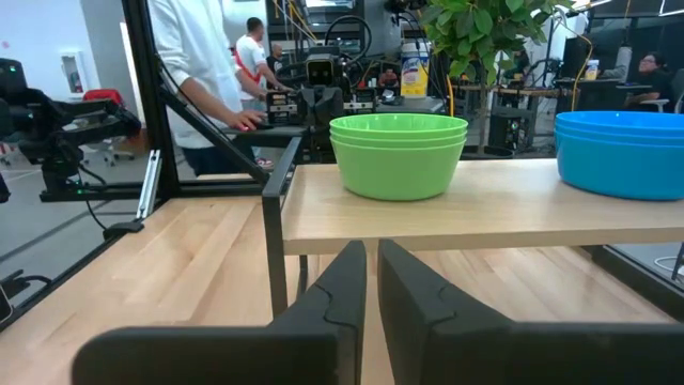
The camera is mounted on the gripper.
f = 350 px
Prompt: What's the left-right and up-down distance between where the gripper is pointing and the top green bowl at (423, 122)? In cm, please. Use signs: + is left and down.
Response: -7.4, -0.1

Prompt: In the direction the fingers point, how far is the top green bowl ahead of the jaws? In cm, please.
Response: 25.6

